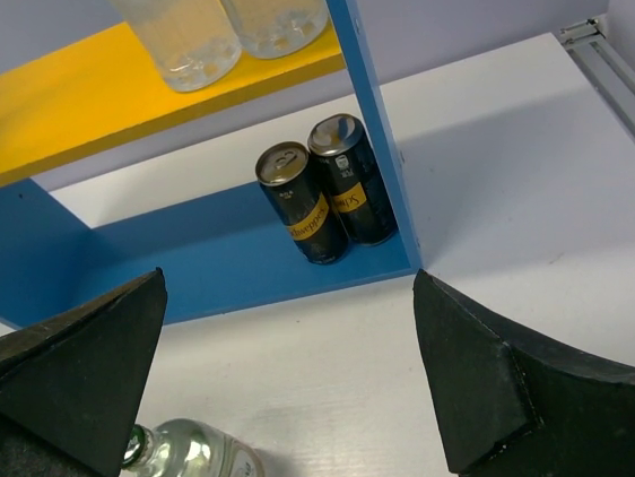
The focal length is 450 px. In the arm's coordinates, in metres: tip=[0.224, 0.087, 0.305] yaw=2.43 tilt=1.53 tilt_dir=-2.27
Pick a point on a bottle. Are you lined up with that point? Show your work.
Bottle: pixel (184, 462)
Spot straight below the gripper: (427, 456)
Gap right in the picture ≈ -0.155 m
Gap up in the picture ≈ -0.015 m
Picture right, in the arm's axes = (cos(yaw), sin(yaw)) = (cos(2.43), sin(2.43)) = (-0.757, 0.653)
Picture up, in the arm's axes = (-sin(yaw), cos(yaw)) = (-0.653, -0.757)
Move = gap right × picture right + gap up × picture up = -0.155 × (-0.757, 0.653) + (-0.015) × (-0.653, -0.757) = (0.127, -0.090) m
Goal = tip + move = (0.224, 0.087) + (0.127, -0.090) = (0.351, -0.003) m
Length of the move = √(0.127² + (-0.090)²) = 0.156 m
Lined up (within 0.02 m)? 0.156 ≥ 0.02, so no
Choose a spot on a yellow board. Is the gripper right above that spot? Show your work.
Yellow board: pixel (94, 95)
Spot straight below the gripper: (427, 456)
Gap right in the picture ≈ -0.196 m
Gap up in the picture ≈ 0.241 m
Picture right, in the arm's axes = (cos(yaw), sin(yaw)) = (cos(2.43), sin(2.43)) = (-0.757, 0.653)
Picture up, in the arm's axes = (-sin(yaw), cos(yaw)) = (-0.653, -0.757)
Move = gap right × picture right + gap up × picture up = -0.196 × (-0.757, 0.653) + 0.241 × (-0.653, -0.757) = (-0.009, -0.310) m
Goal = tip + move = (0.224, 0.087) + (-0.009, -0.310) = (0.215, -0.223) m
Length of the move = √((-0.009)² + (-0.310)²) = 0.310 m
Lined up (within 0.02 m)? 0.310 ≥ 0.02, so no
